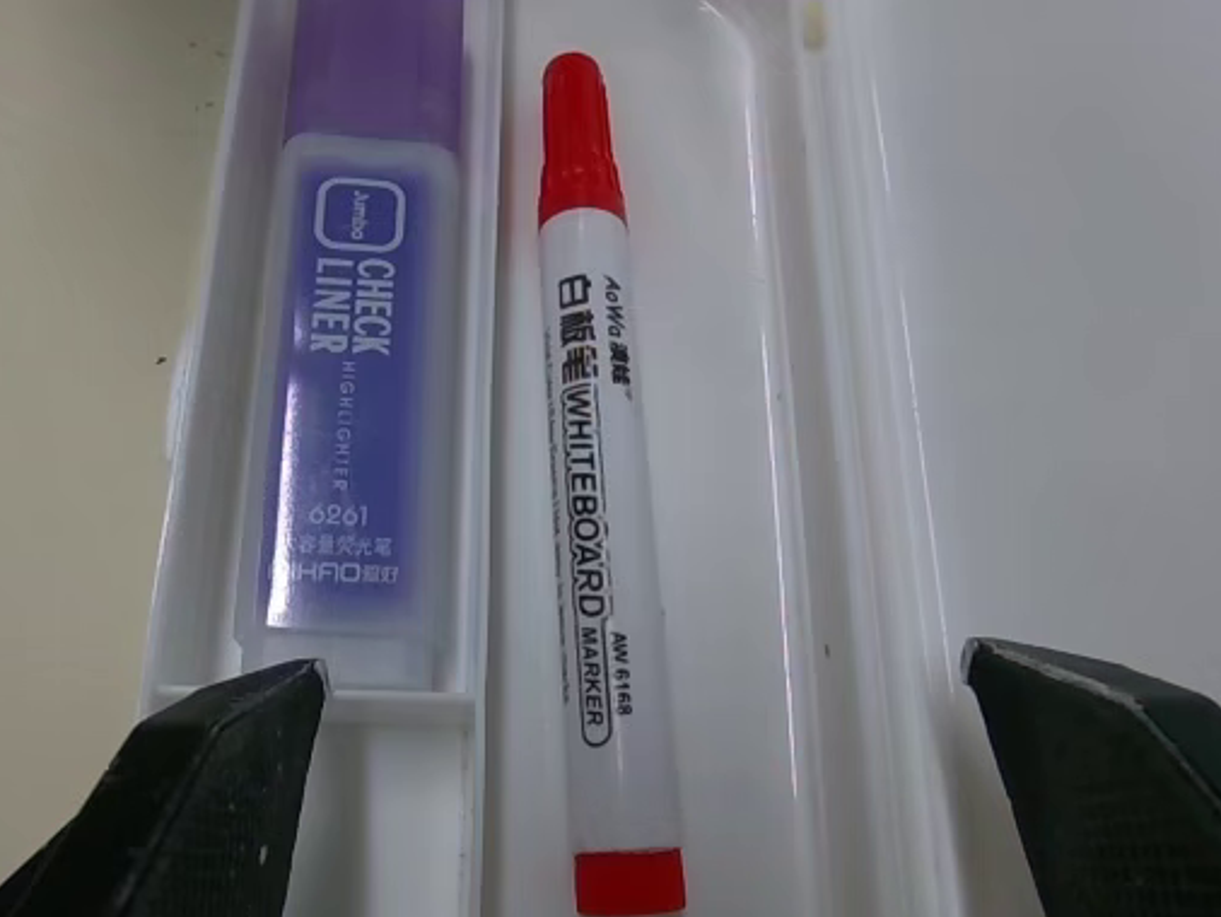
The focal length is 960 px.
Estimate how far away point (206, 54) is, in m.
0.154
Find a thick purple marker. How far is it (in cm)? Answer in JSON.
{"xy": [358, 406], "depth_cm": 12.2}
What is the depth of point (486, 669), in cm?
12.5
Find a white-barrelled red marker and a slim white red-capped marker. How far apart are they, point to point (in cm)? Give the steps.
White-barrelled red marker: pixel (602, 481), depth ≈ 12.6 cm
Slim white red-capped marker: pixel (602, 577), depth ≈ 12.3 cm
Difference in the image plane ≈ 1.3 cm
Depth difference = 12.6 − 12.3 = 0.3 cm
Straight-line distance = √(difference in the image plane² + depth difference²) = √(1.3² + 0.3²) = 1.3 cm
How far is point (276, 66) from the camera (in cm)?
15.2
